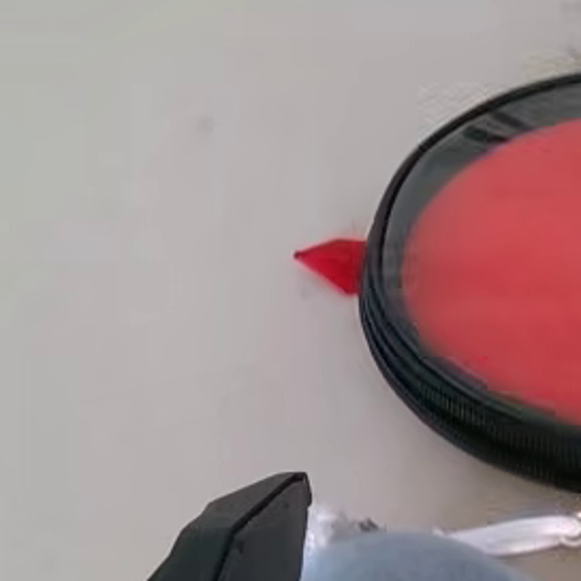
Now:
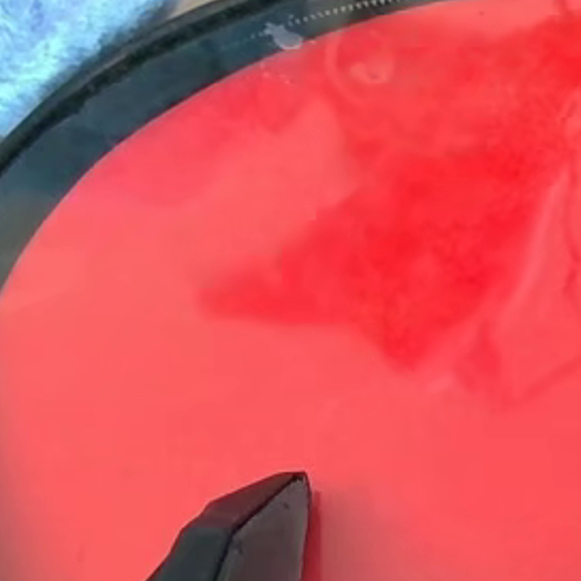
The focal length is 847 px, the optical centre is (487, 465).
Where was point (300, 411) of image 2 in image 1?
[574, 285]
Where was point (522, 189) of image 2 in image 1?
out of view
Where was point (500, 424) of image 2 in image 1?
out of view
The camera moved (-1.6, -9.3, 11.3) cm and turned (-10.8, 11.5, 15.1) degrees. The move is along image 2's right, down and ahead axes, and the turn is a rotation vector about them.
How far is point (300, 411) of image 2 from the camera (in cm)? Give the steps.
In image 1: (574, 285)
Lens distortion: small
Without the rotation = (574, 285) rotated by (10.8, -11.5, -15.1) degrees = (329, 114)
Parallax in y = 114 - 411 = -297 px
Pixels from centre = 114 - 465 = -351 px
Depth = (focal length * move down - pixels from centre * move ahead) / parallax = (847 * (-9.3) - (-351) * 11.3) / (-297) = (-7877.1 - (-3966.3)) / (-297) = -3910.8 / (-297) = 13.2 cm
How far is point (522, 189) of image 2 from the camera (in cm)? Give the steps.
In image 1: out of view, so can't triangulate
Depth ≈ 14.8 cm
